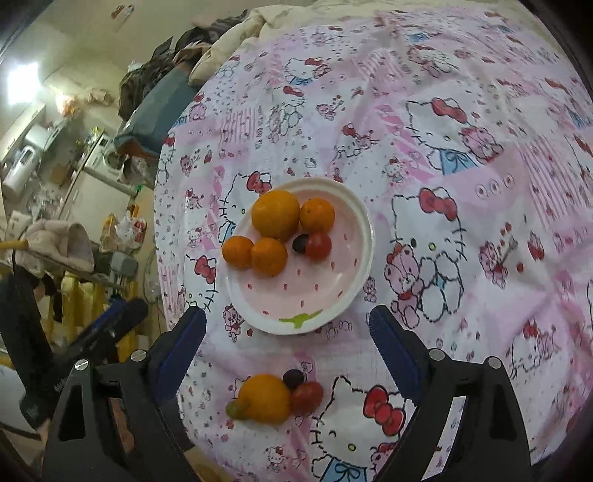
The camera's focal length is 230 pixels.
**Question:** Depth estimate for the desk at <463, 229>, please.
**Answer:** The distance between the lens and the desk at <463, 229> is 18.0 centimetres.

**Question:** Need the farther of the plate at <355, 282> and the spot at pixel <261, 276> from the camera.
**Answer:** Comparing how far the plate at <355, 282> and the spot at pixel <261, 276> are from the camera, the farther is the spot at pixel <261, 276>.

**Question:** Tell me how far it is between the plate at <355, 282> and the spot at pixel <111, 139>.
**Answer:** The estimated distance from the spot at pixel <111, 139> to the plate at <355, 282> is 304.5 centimetres.

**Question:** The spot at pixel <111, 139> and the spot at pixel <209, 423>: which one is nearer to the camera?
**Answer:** The nearer to the camera, of the spot at pixel <111, 139> and the spot at pixel <209, 423>, is the spot at pixel <209, 423>.

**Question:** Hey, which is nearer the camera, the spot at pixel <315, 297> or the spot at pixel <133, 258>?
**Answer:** For the spot at pixel <315, 297> versus the spot at pixel <133, 258>, closer to the camera is the spot at pixel <315, 297>.

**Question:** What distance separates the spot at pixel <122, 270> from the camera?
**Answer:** The spot at pixel <122, 270> sits 150.7 centimetres from the camera.

